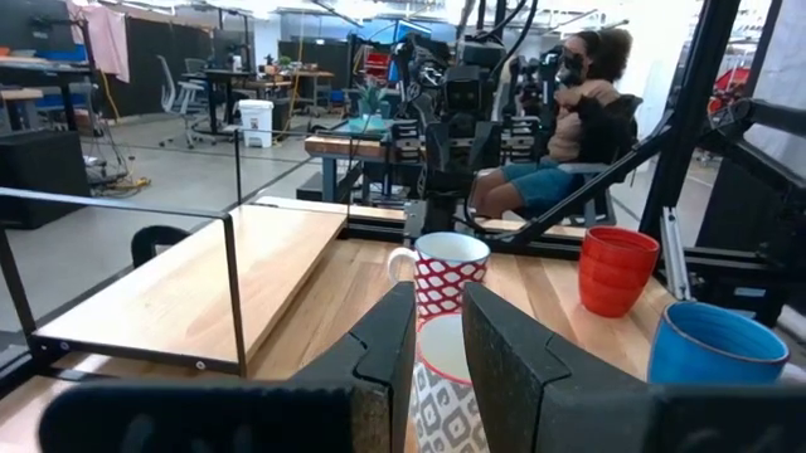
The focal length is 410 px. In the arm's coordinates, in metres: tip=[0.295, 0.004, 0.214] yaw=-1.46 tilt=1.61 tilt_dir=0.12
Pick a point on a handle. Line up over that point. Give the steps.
Handle: pixel (401, 252)
Spot straight below the gripper: below the image
Gap right in the image ≈ -0.010 m
Gap up in the image ≈ 0.338 m
Image right, in the arm's axes = (cos(yaw), sin(yaw)) = (cos(-1.46), sin(-1.46)) = (0.111, -0.994)
Image up, in the arm's axes = (-sin(yaw), cos(yaw)) = (0.994, 0.111)
Move = gap right × image right + gap up × image up = -0.010 × (0.111, -0.994) + 0.338 × (0.994, 0.111) = (0.335, 0.047) m
Target = tip + move = (0.295, 0.004) + (0.335, 0.047) = (0.630, 0.051) m
Length of the move = √(0.335² + 0.047²) = 0.338 m
Lined up to begin with (within 0.02 m)? 0.338 ≥ 0.02, so no
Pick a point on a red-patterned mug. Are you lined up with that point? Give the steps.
Red-patterned mug: pixel (451, 271)
Spot straight below the gripper: below the image
Gap right in the image ≈ 0.044 m
Gap up in the image ≈ 0.300 m
Image right, in the arm's axes = (cos(yaw), sin(yaw)) = (cos(-1.46), sin(-1.46)) = (0.111, -0.994)
Image up, in the arm's axes = (-sin(yaw), cos(yaw)) = (0.994, 0.111)
Move = gap right × image right + gap up × image up = 0.044 × (0.111, -0.994) + 0.300 × (0.994, 0.111) = (0.303, -0.010) m
Target = tip + move = (0.295, 0.004) + (0.303, -0.010) = (0.598, -0.006) m
Length of the move = √(0.303² + (-0.010)²) = 0.303 m
Lined up (within 0.02 m)? 0.303 ≥ 0.02, so no
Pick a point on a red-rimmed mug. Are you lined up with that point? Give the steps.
Red-rimmed mug: pixel (446, 415)
Spot straight below the gripper: below the image
Gap right in the image ≈ 0.027 m
Gap up in the image ≈ 0.124 m
Image right, in the arm's axes = (cos(yaw), sin(yaw)) = (cos(-1.46), sin(-1.46)) = (0.111, -0.994)
Image up, in the arm's axes = (-sin(yaw), cos(yaw)) = (0.994, 0.111)
Move = gap right × image right + gap up × image up = 0.027 × (0.111, -0.994) + 0.124 × (0.994, 0.111) = (0.126, -0.013) m
Target = tip + move = (0.295, 0.004) + (0.126, -0.013) = (0.421, -0.009) m
Length of the move = √(0.126² + (-0.013)²) = 0.127 m
Lined up (within 0.02 m)? 0.127 ≥ 0.02, so no
